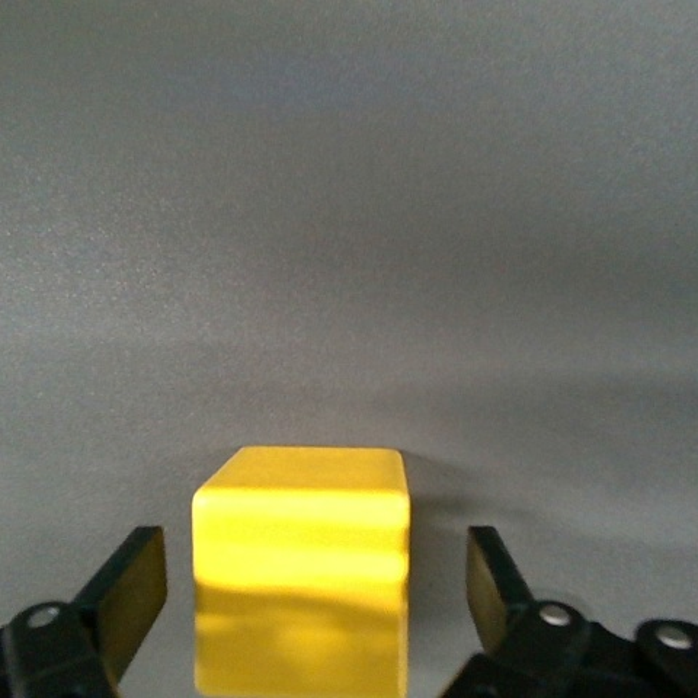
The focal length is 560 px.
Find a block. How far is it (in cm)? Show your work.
Position in the image: (303, 575)
Edge pixels: (192, 572), (409, 572)
Size in the image = 409 - 192 = 217 px
Real size: about 4.9 cm
Depth = focal length * real size / size in the image = 560 * 4.9 / 217 = 12.6 cm
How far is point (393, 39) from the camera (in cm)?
16.8
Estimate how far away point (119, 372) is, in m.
0.175
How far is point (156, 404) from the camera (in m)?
0.175
